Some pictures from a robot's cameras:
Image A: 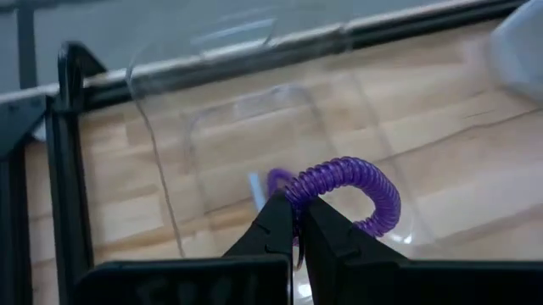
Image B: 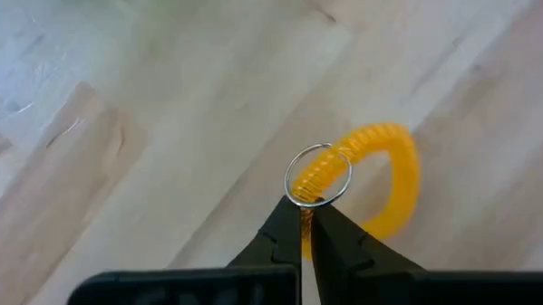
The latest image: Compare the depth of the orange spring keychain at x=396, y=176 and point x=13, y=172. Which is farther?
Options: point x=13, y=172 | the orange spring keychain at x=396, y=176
point x=13, y=172
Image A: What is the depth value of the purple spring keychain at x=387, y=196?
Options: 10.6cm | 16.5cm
10.6cm
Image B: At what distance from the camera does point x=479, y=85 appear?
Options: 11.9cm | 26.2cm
11.9cm
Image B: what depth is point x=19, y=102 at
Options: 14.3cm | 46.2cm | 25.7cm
14.3cm
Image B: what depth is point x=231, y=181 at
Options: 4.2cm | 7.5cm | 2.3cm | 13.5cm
13.5cm
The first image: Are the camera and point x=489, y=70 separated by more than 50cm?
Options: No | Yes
No
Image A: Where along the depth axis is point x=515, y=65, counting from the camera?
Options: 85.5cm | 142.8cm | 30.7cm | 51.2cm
30.7cm
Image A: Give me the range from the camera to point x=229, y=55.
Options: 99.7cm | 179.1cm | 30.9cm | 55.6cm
30.9cm
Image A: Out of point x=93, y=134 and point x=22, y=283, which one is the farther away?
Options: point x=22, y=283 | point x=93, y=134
point x=93, y=134
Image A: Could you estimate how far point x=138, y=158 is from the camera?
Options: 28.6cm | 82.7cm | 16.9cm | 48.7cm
28.6cm
